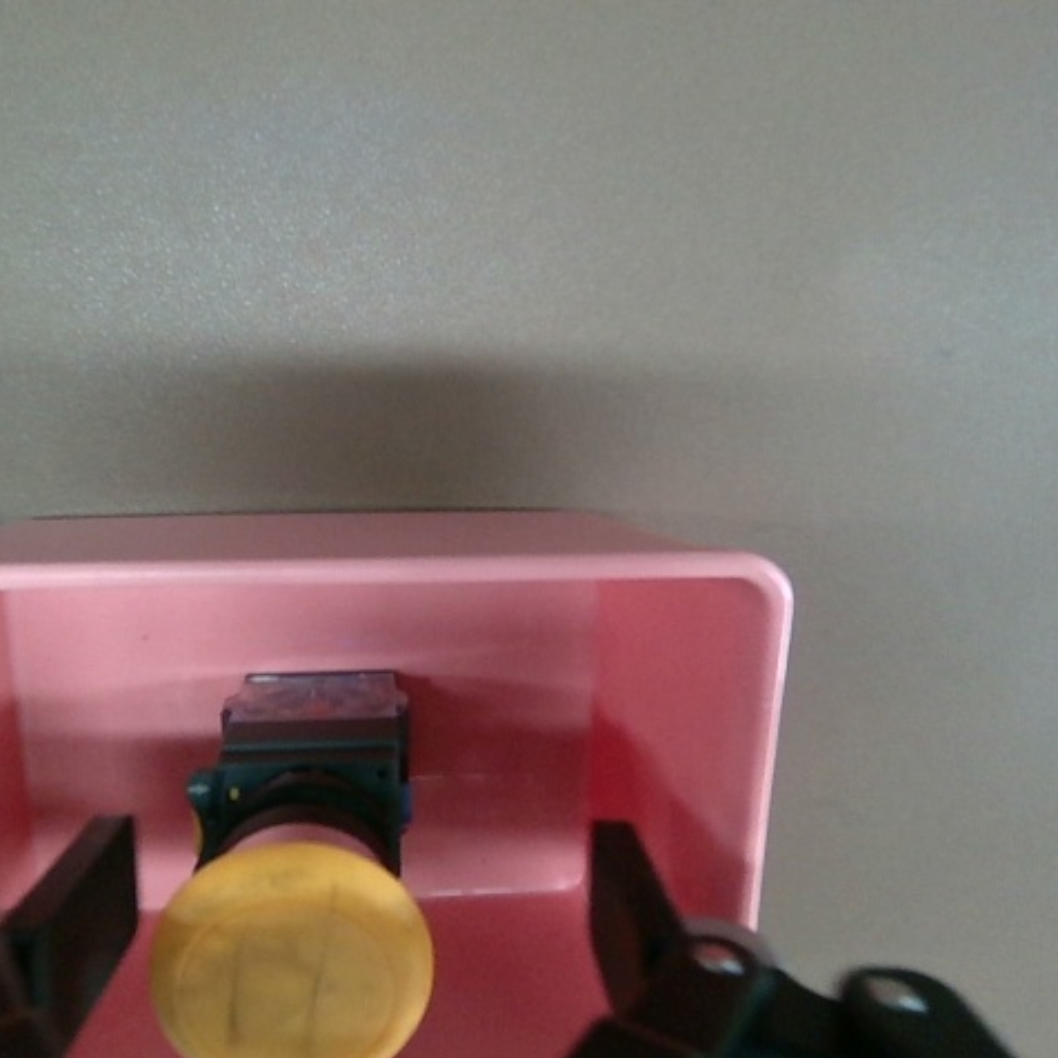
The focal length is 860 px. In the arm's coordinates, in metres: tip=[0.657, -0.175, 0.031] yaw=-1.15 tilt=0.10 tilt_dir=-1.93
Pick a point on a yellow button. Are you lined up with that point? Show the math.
Yellow button: at (294, 959)
Going straight down, the gripper lands at: (371, 849)
Error right in the image ≈ -0.011 m
Error up in the image ≈ 0.014 m, ignoring height (the point only appears below the landing spot because of the viewpoint)
Image right, in the arm's axes = (cos(yaw), sin(yaw)) = (cos(-1.15), sin(-1.15)) = (0.408, -0.913)
Image up, in the arm's axes = (-sin(yaw), cos(yaw)) = (0.913, 0.408)
Move = error right × image right + error up × image up = -0.011 × (0.408, -0.913) + 0.014 × (0.913, 0.408) = (0.008, 0.016) m
Goal = tip + move = (0.657, -0.175) + (0.008, 0.016) = (0.665, -0.159) m
Distance to move = √(0.008² + 0.016²) = 0.018 m
Lined up (within 0.02 m)? 0.018 < 0.02, so yes
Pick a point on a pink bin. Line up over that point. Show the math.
Pink bin: at (247, 574)
Going straight down, the gripper lands at: (371, 849)
Error right in the image ≈ -0.016 m
Error up in the image ≈ 0.063 m
Image right, in the arm's axes = (cos(yaw), sin(yaw)) = (cos(-1.15), sin(-1.15)) = (0.408, -0.913)
Image up, in the arm's axes = (-sin(yaw), cos(yaw)) = (0.913, 0.408)
Move = error right × image right + error up × image up = -0.016 × (0.408, -0.913) + 0.063 × (0.913, 0.408) = (0.051, 0.040) m
Goal = tip + move = (0.657, -0.175) + (0.051, 0.040) = (0.708, -0.135) m
Distance to move = √(0.051² + 0.040²) = 0.065 m
Lined up to begin with (within 0.02 m)? 0.065 ≥ 0.02, so no
